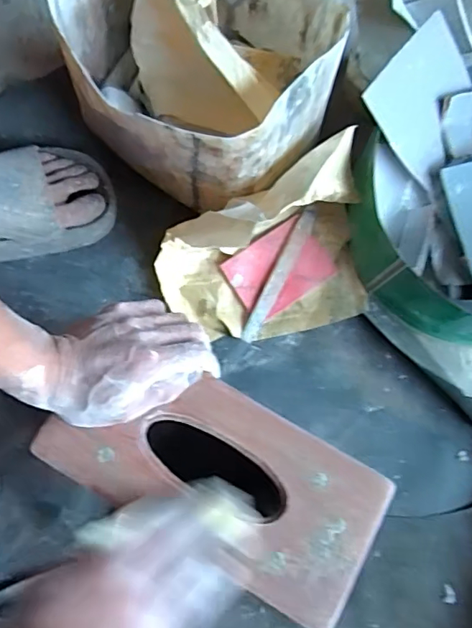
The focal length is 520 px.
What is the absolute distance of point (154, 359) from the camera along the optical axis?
39.7cm

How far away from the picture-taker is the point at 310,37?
48.2 cm

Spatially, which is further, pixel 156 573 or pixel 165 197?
pixel 165 197

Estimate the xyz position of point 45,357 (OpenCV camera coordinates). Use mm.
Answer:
(-134, 30, 374)

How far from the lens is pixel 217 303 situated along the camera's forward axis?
0.528m

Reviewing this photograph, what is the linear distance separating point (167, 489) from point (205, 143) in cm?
26.6

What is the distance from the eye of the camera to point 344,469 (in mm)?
416

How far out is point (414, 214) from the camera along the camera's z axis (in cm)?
51.6

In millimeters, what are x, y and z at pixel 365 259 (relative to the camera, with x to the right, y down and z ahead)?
(137, -58, 549)

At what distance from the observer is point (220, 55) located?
0.404 metres

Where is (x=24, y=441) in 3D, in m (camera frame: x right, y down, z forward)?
(-0.197, 0.119, 0.499)

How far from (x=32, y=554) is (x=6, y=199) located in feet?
1.055

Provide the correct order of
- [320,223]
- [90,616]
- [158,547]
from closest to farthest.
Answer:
[90,616]
[158,547]
[320,223]

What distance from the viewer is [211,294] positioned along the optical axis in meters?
0.529

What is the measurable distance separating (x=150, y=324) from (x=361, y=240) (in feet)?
0.826

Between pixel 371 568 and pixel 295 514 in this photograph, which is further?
pixel 371 568

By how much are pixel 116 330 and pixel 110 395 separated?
0.169 feet

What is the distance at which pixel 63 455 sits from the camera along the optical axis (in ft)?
1.353

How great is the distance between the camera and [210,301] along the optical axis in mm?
527

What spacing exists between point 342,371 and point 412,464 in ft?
0.364

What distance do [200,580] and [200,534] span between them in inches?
1.17

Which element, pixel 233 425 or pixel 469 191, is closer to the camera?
pixel 233 425

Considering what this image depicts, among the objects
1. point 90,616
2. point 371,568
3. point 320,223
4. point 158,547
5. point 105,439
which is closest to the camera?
point 90,616
